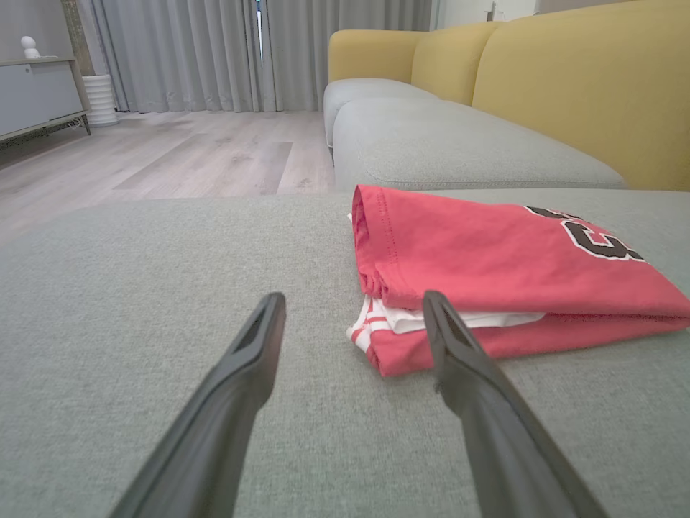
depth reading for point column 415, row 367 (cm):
19
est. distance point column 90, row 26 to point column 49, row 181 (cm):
239
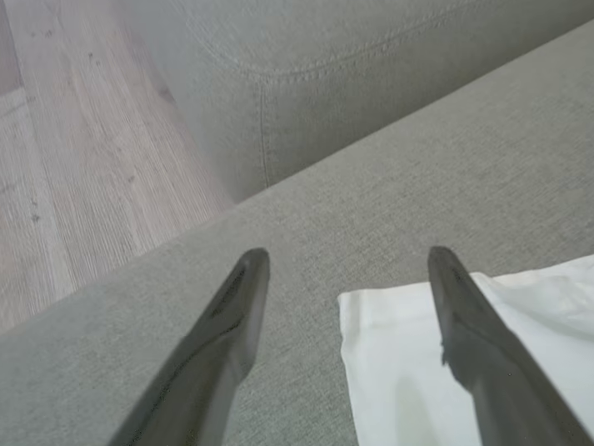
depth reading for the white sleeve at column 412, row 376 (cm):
17
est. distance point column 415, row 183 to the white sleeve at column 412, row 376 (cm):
11
